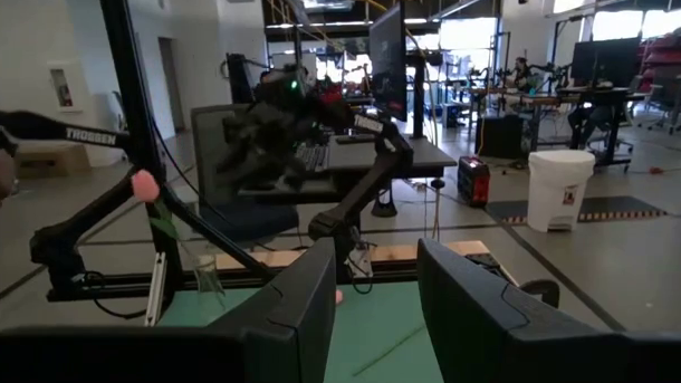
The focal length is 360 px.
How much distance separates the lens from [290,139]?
0.60 metres

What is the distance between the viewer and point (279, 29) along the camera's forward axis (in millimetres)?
5270

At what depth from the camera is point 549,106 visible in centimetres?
466.4

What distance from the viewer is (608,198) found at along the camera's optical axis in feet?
10.86

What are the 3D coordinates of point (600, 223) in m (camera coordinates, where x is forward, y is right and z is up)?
(2.859, 2.085, -0.260)

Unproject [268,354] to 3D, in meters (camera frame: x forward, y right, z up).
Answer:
(0.048, -0.009, -0.021)

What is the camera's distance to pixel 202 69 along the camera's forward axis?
540.8 centimetres

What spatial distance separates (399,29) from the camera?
1.24 m

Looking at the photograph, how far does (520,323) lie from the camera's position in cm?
5.9

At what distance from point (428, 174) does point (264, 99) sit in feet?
2.63

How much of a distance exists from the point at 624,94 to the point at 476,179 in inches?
82.74

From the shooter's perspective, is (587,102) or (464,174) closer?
(464,174)

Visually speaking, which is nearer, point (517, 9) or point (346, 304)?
point (346, 304)

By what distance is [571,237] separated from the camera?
2.68 metres

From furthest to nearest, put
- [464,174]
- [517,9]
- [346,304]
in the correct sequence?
1. [517,9]
2. [464,174]
3. [346,304]

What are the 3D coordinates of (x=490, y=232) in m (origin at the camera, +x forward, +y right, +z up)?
(2.818, 1.176, -0.324)

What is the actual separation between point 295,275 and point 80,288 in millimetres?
954

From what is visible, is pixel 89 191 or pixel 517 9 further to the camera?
pixel 517 9

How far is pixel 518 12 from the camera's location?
5093 millimetres

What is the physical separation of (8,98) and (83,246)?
2.98 meters

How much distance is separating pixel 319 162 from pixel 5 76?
509.0 centimetres

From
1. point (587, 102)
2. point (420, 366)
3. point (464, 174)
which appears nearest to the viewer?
point (420, 366)

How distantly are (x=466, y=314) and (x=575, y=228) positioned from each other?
10.793 feet
